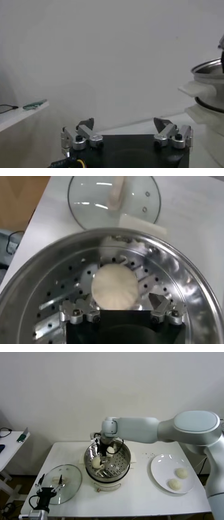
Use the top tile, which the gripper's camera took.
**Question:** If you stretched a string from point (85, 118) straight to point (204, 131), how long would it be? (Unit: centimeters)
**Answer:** 49.8 centimeters.

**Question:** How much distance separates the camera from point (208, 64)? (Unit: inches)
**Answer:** 16.3 inches.

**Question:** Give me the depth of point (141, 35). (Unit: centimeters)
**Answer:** 63.5 centimeters.

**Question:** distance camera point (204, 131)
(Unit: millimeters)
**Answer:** 472 millimeters.

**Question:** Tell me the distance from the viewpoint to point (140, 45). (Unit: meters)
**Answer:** 0.641 meters.

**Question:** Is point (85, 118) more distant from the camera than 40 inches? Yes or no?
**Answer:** No.

